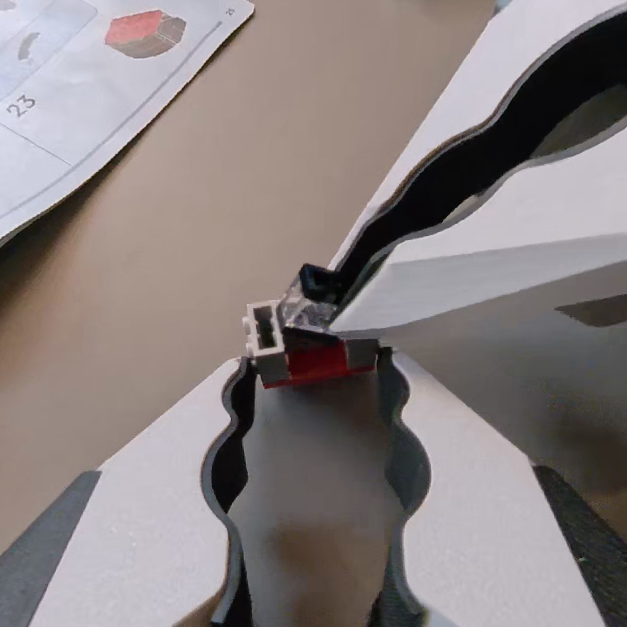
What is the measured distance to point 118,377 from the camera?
0.160 metres

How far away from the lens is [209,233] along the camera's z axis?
184 millimetres

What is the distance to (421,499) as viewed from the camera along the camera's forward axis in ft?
0.297

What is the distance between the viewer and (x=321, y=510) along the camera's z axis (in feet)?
0.468

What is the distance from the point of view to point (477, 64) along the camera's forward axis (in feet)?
0.391

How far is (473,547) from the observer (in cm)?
7.3

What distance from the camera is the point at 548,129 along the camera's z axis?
12.1 cm

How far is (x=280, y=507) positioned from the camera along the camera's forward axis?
0.468ft

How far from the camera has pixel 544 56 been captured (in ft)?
0.361
